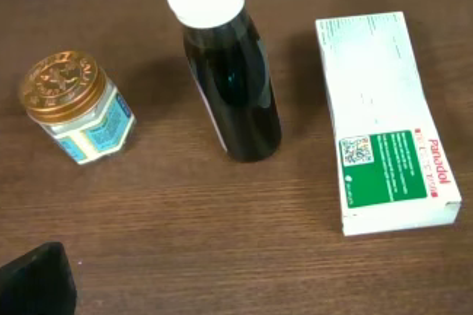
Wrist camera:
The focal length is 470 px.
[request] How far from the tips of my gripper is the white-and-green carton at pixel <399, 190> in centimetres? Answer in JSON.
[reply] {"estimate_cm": 11}
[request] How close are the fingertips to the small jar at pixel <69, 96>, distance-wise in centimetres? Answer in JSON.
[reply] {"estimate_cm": 17}
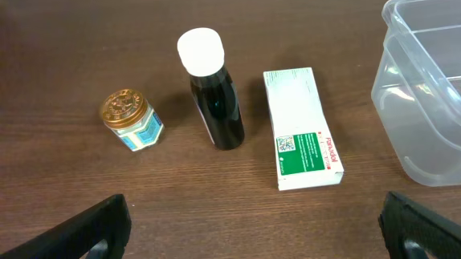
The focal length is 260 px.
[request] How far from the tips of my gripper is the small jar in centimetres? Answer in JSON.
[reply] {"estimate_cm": 17}
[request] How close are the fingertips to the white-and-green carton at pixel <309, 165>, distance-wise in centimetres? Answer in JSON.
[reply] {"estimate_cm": 11}
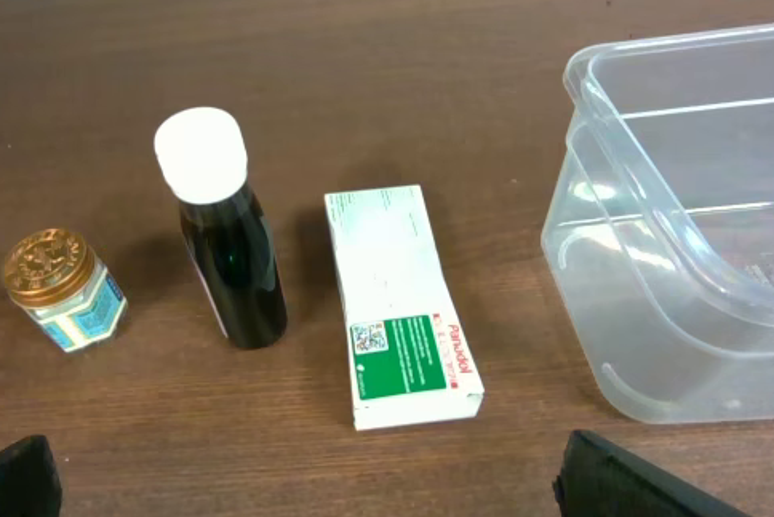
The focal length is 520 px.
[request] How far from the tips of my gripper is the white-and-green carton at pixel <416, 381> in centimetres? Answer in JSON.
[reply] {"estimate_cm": 11}
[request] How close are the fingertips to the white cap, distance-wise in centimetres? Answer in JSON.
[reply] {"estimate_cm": 12}
